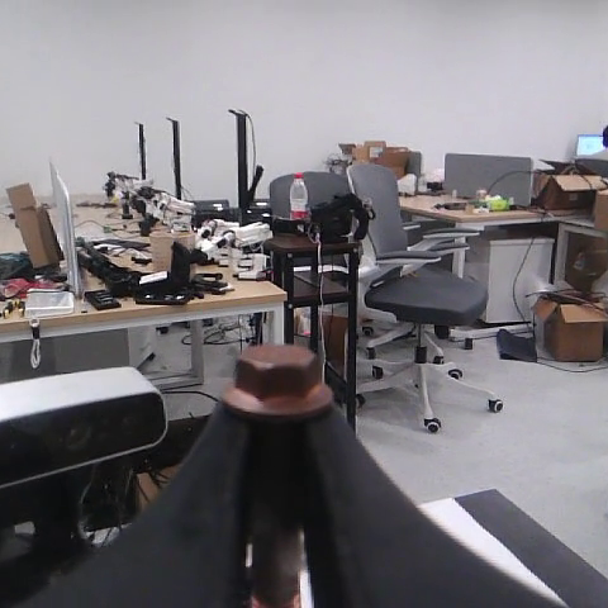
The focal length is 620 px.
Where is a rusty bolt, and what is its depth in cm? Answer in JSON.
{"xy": [278, 379], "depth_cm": 10.8}
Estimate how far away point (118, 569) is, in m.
0.066
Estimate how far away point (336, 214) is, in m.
2.058
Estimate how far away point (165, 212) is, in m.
2.793
